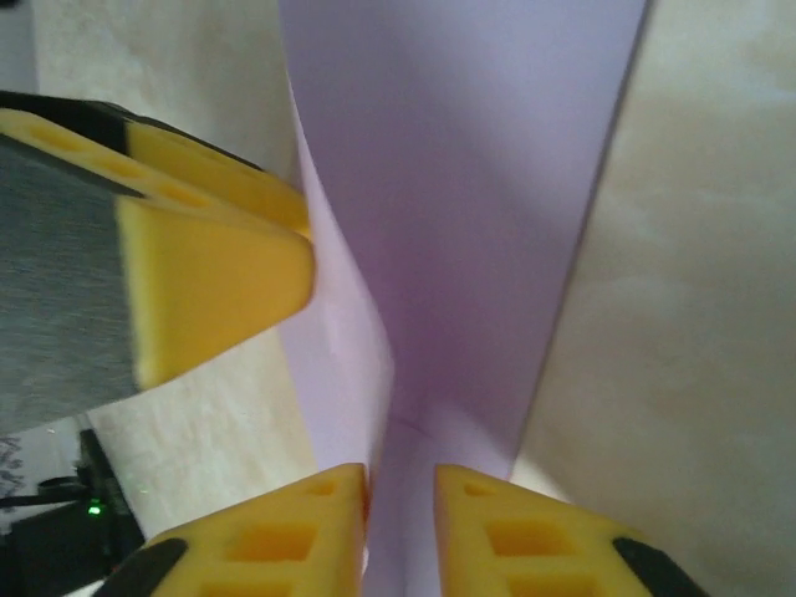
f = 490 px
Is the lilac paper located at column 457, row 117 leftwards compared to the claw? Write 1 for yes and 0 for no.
0

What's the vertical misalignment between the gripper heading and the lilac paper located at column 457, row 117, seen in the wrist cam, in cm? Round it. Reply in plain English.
Just 6 centimeters up.

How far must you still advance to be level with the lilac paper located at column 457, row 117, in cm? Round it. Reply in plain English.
Still 4 centimeters.

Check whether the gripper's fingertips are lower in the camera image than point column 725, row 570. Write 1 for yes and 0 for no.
0.

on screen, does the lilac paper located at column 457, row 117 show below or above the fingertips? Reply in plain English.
The lilac paper located at column 457, row 117 appears above the fingertips in the camera image.

